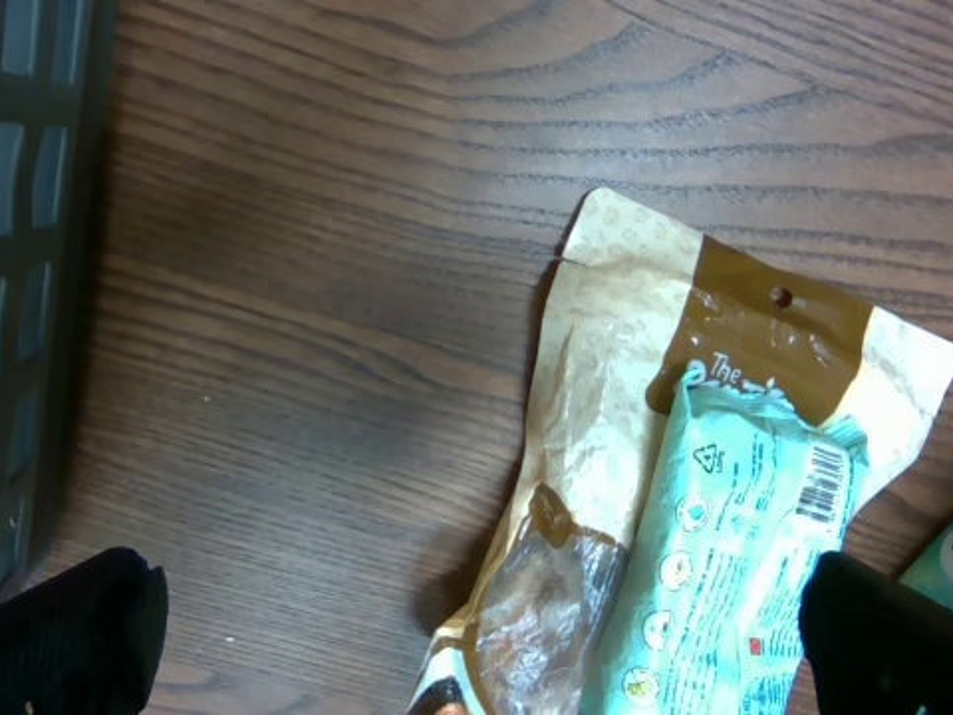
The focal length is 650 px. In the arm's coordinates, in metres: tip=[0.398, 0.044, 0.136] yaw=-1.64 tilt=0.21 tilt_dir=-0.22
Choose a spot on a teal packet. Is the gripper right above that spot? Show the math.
Teal packet: pixel (761, 475)
Going straight down, the gripper lands at: (447, 353)
Offset right in the picture ≈ 0.100 m
Offset up in the picture ≈ -0.029 m
Picture right, in the arm's axes = (cos(yaw), sin(yaw)) = (cos(-1.64), sin(-1.64)) = (-0.069, -0.998)
Picture up, in the arm's axes = (-sin(yaw), cos(yaw)) = (0.998, -0.069)
Move = offset right × picture right + offset up × picture up = 0.100 × (-0.069, -0.998) + (-0.029) × (0.998, -0.069) = (-0.036, -0.098) m
New position = tip + move = (0.398, 0.044) + (-0.036, -0.098) = (0.362, -0.054) m
Distance to move = √((-0.036)² + (-0.098)²) = 0.104 m
Lined up (within 0.02 m)? 0.104 ≥ 0.02, so no
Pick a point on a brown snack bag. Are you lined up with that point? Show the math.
Brown snack bag: pixel (672, 308)
Going straight down, the gripper lands at: (447, 353)
Offset right in the picture ≈ 0.074 m
Offset up in the picture ≈ 0.020 m
Picture right, in the arm's axes = (cos(yaw), sin(yaw)) = (cos(-1.64), sin(-1.64)) = (-0.069, -0.998)
Picture up, in the arm's axes = (-sin(yaw), cos(yaw)) = (0.998, -0.069)
Move = offset right × picture right + offset up × picture up = 0.074 × (-0.069, -0.998) + 0.020 × (0.998, -0.069) = (0.015, -0.075) m
New position = tip + move = (0.398, 0.044) + (0.015, -0.075) = (0.413, -0.031) m
Distance to move = √(0.015² + (-0.075)²) = 0.076 m
Lined up (within 0.02 m)? 0.076 ≥ 0.02, so no
